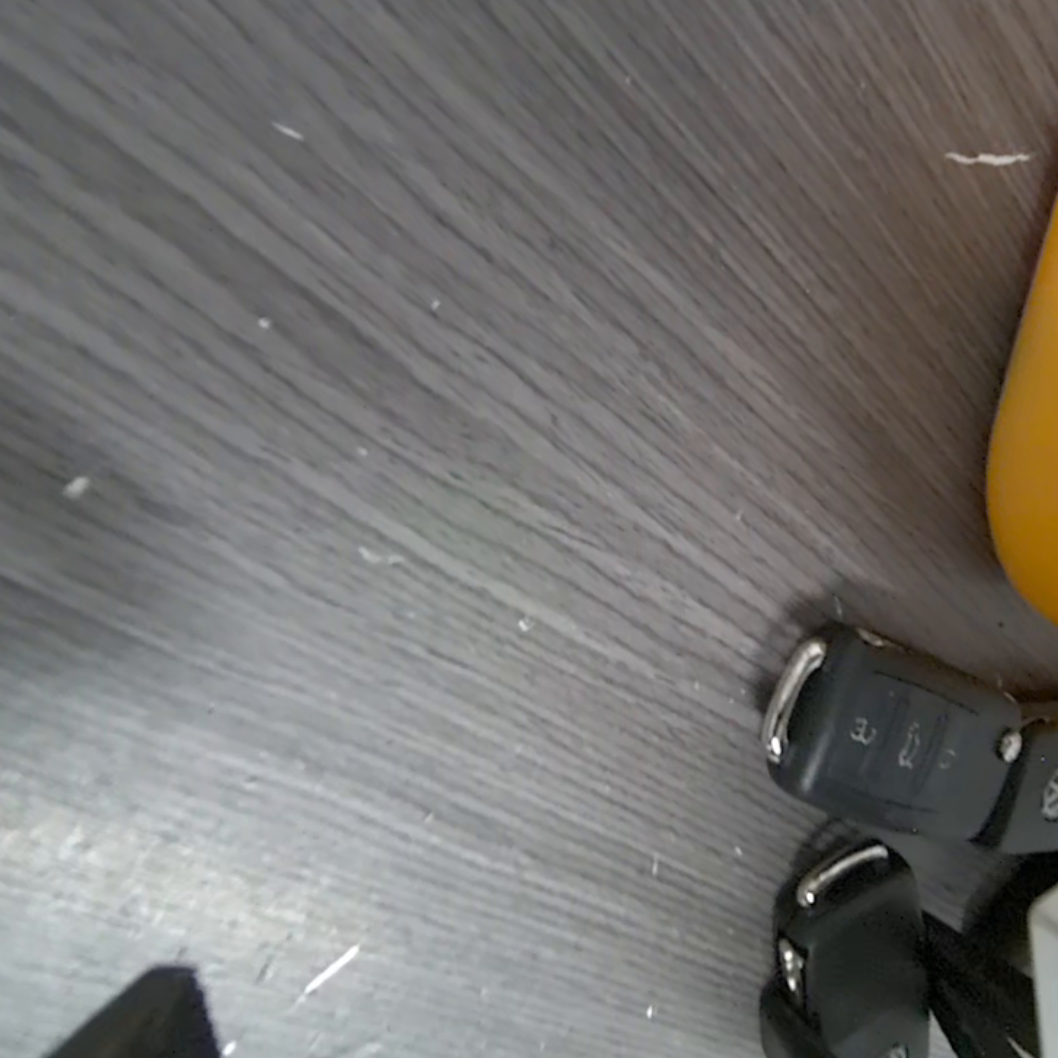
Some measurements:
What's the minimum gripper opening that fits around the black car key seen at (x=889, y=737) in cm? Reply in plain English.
To fit around the black car key seen at (x=889, y=737), the fingers should spread 3.3 cm.
